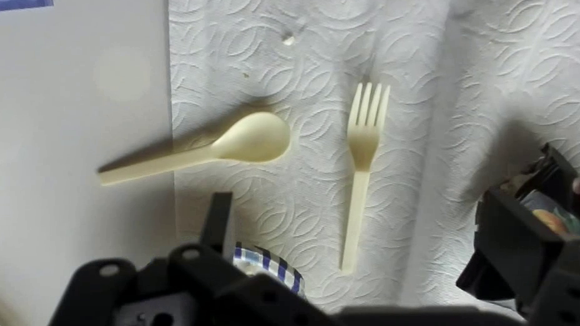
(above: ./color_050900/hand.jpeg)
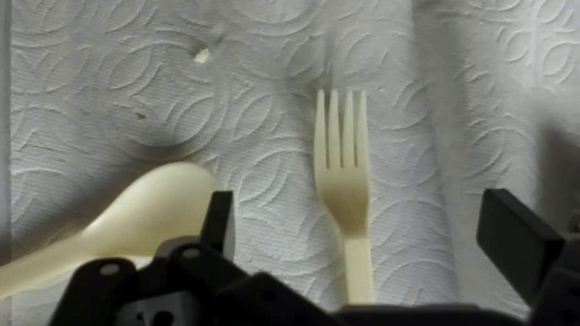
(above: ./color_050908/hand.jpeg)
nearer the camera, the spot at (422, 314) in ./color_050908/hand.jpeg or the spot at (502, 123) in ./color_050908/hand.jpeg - The spot at (422, 314) in ./color_050908/hand.jpeg
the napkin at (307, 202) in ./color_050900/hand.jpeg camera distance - 33.6 centimetres
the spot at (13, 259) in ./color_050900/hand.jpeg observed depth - 35.8 centimetres
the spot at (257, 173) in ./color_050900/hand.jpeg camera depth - 32.9 centimetres
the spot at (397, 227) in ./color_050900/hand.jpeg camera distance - 34.6 centimetres
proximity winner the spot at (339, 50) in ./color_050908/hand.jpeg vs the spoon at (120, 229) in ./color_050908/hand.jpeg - The spoon at (120, 229) in ./color_050908/hand.jpeg
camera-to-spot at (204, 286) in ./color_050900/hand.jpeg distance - 10.3 centimetres
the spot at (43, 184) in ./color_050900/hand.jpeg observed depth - 33.5 centimetres
